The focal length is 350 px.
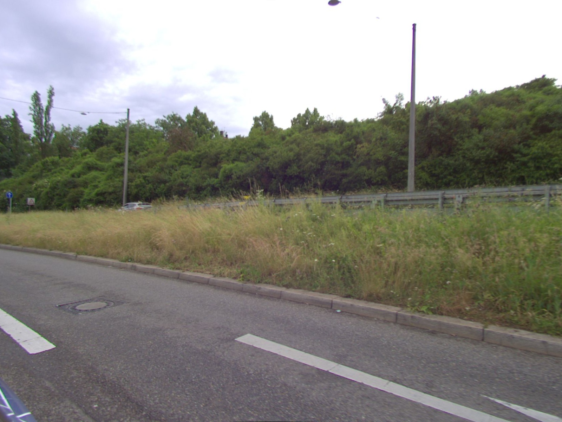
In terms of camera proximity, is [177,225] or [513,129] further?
[513,129]

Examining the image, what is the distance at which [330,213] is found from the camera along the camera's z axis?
9.31 m

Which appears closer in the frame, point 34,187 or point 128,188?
point 128,188

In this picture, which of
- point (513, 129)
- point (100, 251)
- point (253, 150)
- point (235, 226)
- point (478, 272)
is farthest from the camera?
point (253, 150)

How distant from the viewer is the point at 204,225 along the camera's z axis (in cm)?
942

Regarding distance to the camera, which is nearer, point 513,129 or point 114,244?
point 114,244

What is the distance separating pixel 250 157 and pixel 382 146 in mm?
13874

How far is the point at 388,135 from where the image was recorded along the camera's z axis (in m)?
23.6

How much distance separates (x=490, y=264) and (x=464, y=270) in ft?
1.64

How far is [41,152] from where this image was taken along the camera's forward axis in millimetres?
66968

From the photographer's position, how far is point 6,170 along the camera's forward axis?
2874 inches

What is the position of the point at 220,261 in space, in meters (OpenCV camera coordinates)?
(-1.42, 1.13, 8.13)

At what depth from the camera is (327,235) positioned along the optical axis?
7.76 metres

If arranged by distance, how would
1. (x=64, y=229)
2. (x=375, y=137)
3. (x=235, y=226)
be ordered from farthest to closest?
(x=375, y=137) > (x=64, y=229) > (x=235, y=226)

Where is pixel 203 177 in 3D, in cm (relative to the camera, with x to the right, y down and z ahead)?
(-775, -329, 3484)

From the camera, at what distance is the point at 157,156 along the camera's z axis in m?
46.4

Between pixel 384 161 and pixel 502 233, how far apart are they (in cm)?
1904

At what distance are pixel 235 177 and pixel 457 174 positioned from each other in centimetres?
1804

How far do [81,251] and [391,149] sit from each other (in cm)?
1919

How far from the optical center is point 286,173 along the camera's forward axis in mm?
28146

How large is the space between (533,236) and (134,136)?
57.2 meters

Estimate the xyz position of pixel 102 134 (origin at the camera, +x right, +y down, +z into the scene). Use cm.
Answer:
(-3677, -1529, 7139)

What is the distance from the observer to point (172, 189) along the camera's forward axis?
35.8 m
